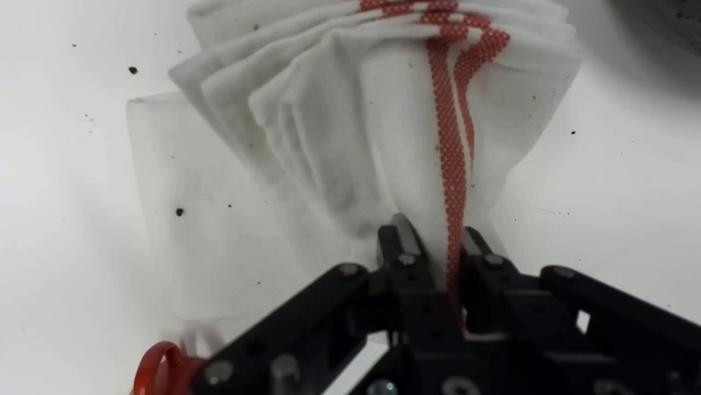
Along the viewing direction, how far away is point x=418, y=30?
6.2 in.
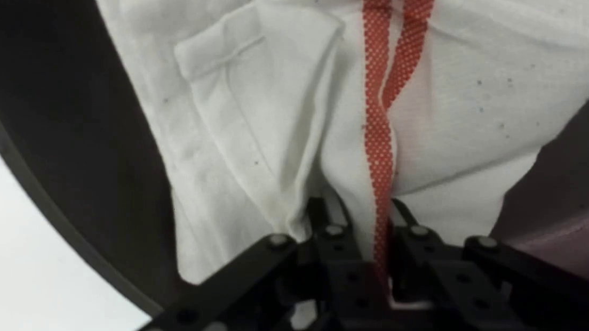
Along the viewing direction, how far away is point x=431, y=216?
6.3 in.
